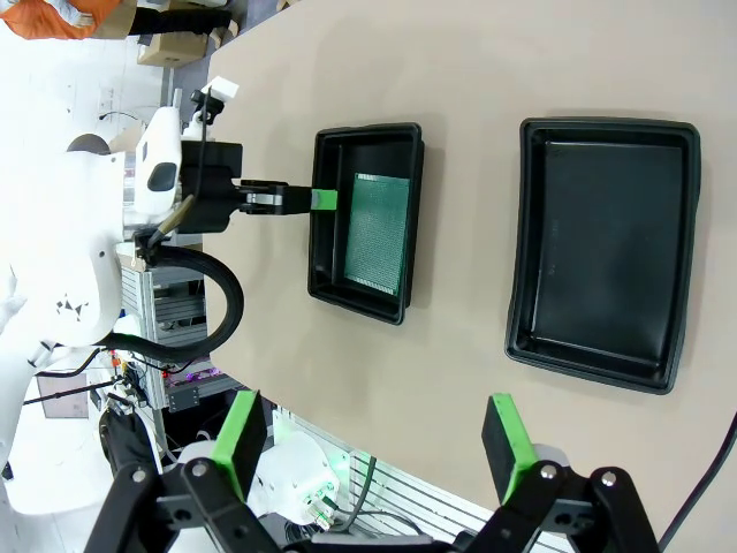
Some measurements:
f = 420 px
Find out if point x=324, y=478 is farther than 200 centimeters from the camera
No
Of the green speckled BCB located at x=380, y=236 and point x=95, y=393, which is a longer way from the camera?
point x=95, y=393
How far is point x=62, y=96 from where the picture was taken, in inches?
86.4
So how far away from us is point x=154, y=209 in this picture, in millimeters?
314
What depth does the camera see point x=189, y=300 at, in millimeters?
2183
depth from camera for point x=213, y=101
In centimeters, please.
33.3
